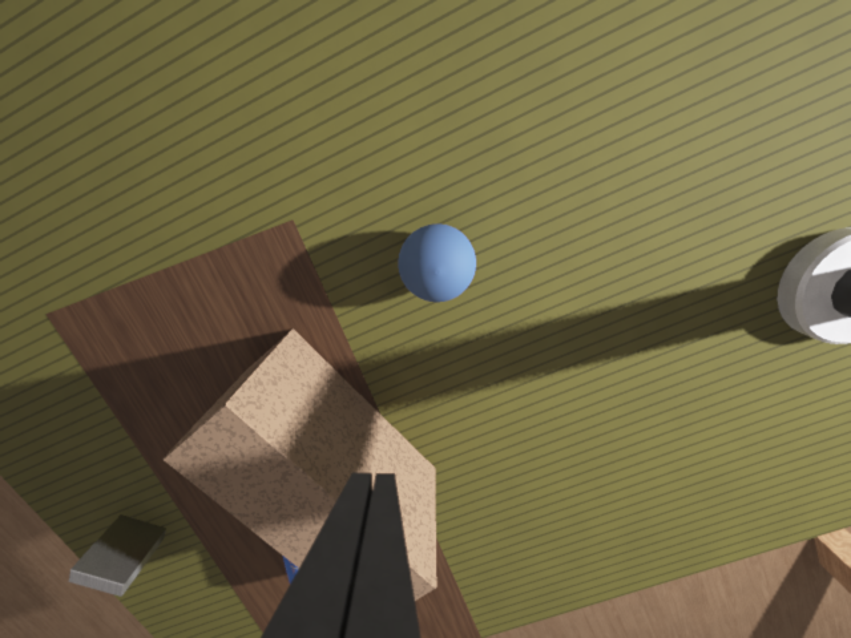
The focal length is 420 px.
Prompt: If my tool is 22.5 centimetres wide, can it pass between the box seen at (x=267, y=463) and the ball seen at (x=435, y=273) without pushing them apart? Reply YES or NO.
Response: NO

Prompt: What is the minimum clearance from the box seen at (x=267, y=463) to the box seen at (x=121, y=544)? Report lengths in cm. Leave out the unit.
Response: 19.9

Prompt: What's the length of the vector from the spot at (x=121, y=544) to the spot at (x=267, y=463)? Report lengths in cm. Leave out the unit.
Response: 27.5

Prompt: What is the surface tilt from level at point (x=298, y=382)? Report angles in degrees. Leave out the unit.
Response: 90

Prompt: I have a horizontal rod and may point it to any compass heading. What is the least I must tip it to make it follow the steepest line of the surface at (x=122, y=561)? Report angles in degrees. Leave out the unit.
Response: 90

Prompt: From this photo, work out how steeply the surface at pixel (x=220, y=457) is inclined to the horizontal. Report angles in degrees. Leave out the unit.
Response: 0

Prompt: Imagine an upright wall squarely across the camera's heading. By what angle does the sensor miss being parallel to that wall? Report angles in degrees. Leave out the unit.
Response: 71

